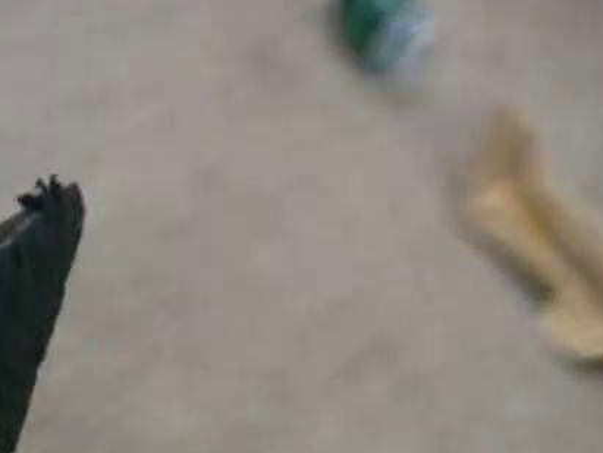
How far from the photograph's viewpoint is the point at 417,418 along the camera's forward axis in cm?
41.9

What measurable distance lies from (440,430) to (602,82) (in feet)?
2.010

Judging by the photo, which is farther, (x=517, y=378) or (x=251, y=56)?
(x=251, y=56)

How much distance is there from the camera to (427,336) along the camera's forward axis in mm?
466

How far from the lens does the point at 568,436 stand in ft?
1.552

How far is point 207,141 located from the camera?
0.476m

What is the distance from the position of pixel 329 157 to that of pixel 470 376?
15.7 cm

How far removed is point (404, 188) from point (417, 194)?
0.038 ft

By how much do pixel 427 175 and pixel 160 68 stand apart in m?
0.222

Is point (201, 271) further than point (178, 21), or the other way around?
point (178, 21)

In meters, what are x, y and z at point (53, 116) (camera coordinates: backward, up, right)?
(-0.423, 0.049, -0.146)

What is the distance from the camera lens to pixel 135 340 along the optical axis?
36.1 centimetres

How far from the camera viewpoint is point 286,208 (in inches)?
18.65

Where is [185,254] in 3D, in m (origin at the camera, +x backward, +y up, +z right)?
(-0.409, -0.012, -0.066)

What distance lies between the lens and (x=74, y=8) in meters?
0.490

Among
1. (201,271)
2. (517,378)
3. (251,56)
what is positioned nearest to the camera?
(201,271)

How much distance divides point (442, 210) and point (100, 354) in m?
0.300

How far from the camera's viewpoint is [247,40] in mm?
568

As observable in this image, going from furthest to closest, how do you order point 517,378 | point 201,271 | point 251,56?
point 251,56 → point 517,378 → point 201,271

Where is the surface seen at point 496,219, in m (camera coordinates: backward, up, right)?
(-0.548, 0.004, 0.151)

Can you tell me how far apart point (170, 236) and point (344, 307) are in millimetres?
112

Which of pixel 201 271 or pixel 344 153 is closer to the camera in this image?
pixel 201 271

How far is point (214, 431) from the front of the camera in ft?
1.155
